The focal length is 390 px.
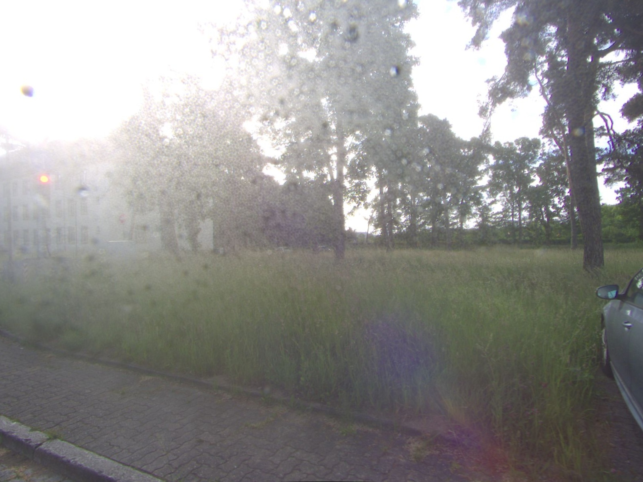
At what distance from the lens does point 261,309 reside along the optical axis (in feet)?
16.0

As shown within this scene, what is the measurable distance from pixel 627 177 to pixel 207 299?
9.14 meters

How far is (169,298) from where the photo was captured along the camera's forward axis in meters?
5.50

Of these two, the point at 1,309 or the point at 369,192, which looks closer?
the point at 1,309

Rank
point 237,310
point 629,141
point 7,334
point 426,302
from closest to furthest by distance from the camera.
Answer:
point 426,302 → point 237,310 → point 7,334 → point 629,141

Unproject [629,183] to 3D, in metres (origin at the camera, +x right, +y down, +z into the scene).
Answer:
(7.53, -1.35, 9.59)

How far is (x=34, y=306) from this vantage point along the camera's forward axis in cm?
709

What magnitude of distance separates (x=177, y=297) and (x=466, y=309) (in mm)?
3759

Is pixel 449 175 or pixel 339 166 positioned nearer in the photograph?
pixel 339 166

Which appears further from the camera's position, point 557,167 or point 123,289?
point 557,167

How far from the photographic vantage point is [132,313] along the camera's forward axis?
574 cm

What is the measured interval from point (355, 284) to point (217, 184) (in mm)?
23533

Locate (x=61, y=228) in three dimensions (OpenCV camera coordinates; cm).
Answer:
(-3533, -163, 5407)

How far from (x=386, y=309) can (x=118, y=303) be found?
4.21 m

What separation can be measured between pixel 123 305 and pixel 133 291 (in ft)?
1.09

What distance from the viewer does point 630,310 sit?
3466 mm

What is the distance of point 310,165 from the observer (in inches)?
780

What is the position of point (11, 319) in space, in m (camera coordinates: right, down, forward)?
(-5.33, 1.29, 6.82)

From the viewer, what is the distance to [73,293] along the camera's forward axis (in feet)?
22.1

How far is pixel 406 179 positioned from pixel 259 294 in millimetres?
15895

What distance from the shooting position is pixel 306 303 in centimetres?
415

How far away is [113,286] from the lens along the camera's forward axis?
6.26 meters

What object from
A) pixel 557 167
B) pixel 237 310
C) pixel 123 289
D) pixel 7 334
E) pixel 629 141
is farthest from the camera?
pixel 557 167
